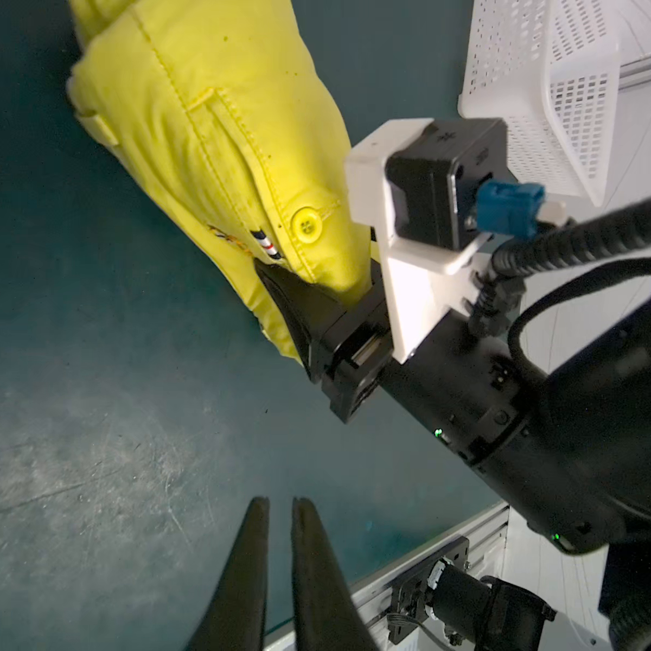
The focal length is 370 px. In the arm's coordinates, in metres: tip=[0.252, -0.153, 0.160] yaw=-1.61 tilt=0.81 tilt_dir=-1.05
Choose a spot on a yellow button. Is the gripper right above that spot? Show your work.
Yellow button: at (306, 222)
Spot straight below the gripper: (110, 399)
Gap right in the picture ≈ 0.063 m
Gap up in the picture ≈ 0.087 m
Picture right, in the arm's axes = (cos(yaw), sin(yaw)) = (cos(-1.61), sin(-1.61)) = (-0.039, -0.999)
Picture up, in the arm's axes = (-sin(yaw), cos(yaw)) = (0.999, -0.039)
Move = gap right × picture right + gap up × picture up = 0.063 × (-0.039, -0.999) + 0.087 × (0.999, -0.039) = (0.084, -0.066) m
Goal = tip + move = (0.252, -0.153) + (0.084, -0.066) = (0.336, -0.219) m
Length of the move = √(0.084² + (-0.066)²) = 0.107 m
Lined up (within 0.02 m)? 0.107 ≥ 0.02, so no
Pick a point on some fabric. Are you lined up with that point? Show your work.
Fabric: at (219, 141)
Spot straight below the gripper: (110, 399)
Gap right in the picture ≈ 0.024 m
Gap up in the picture ≈ 0.116 m
Picture right, in the arm's axes = (cos(yaw), sin(yaw)) = (cos(-1.61), sin(-1.61)) = (-0.039, -0.999)
Picture up, in the arm's axes = (-sin(yaw), cos(yaw)) = (0.999, -0.039)
Move = gap right × picture right + gap up × picture up = 0.024 × (-0.039, -0.999) + 0.116 × (0.999, -0.039) = (0.115, -0.029) m
Goal = tip + move = (0.252, -0.153) + (0.115, -0.029) = (0.367, -0.182) m
Length of the move = √(0.115² + (-0.029)²) = 0.119 m
Lined up (within 0.02 m)? 0.119 ≥ 0.02, so no
